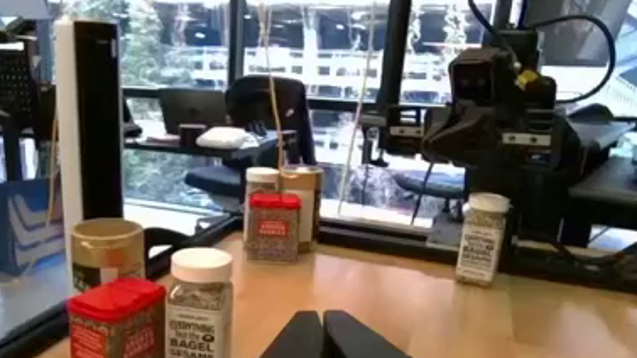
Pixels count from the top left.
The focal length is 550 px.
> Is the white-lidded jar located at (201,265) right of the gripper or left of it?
Pretty sure it's left.
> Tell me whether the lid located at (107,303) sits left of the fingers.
Yes.
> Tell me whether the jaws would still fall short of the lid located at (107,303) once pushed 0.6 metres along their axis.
No.
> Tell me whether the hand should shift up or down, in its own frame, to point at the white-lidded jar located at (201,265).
Go down.
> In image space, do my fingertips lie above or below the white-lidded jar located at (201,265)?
The fingertips appear below the white-lidded jar located at (201,265) in the image.
